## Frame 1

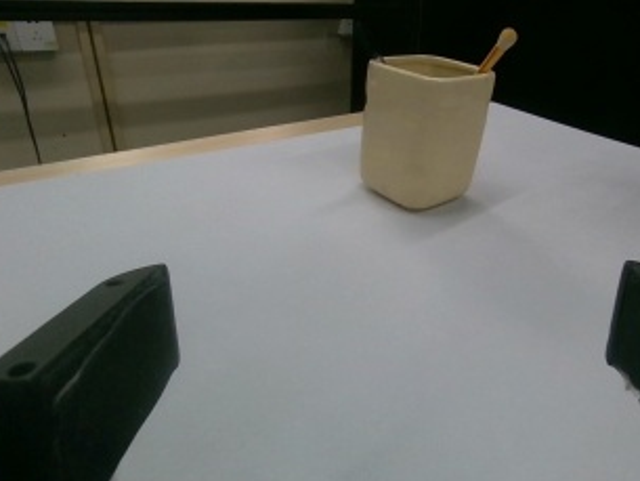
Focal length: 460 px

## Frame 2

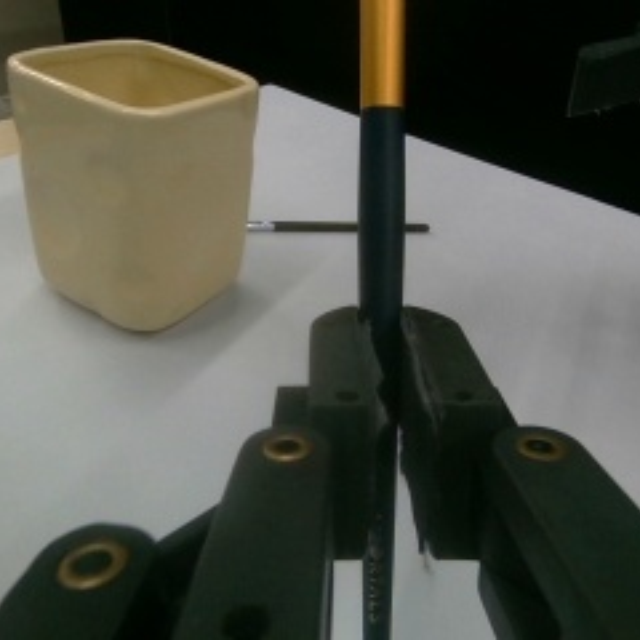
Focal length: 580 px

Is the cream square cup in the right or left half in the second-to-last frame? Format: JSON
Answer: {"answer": "right"}
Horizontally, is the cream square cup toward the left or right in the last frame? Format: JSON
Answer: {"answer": "left"}
